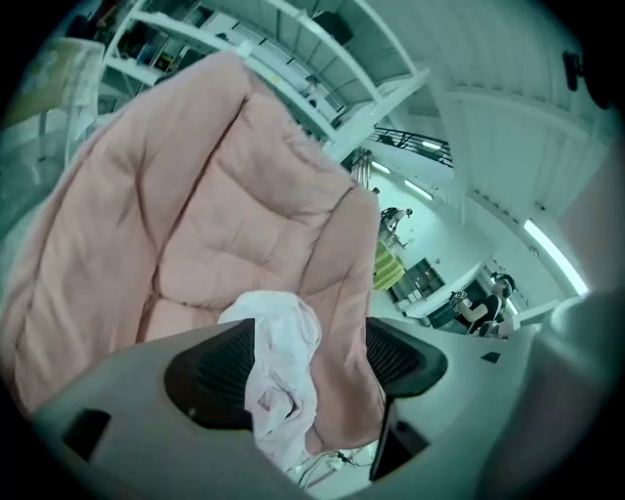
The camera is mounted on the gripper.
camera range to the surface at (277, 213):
0.345 metres
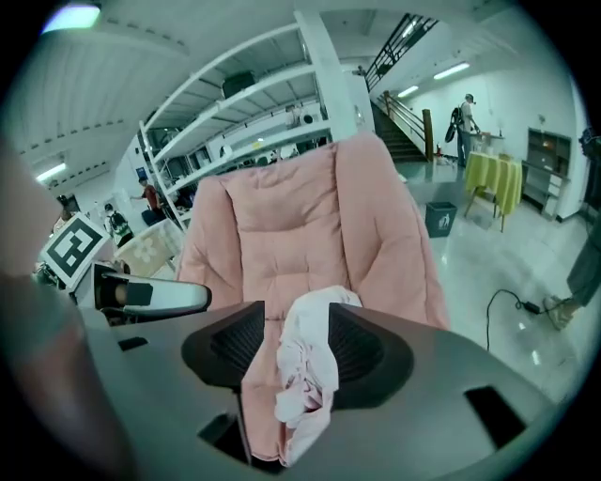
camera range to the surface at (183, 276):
0.347 metres
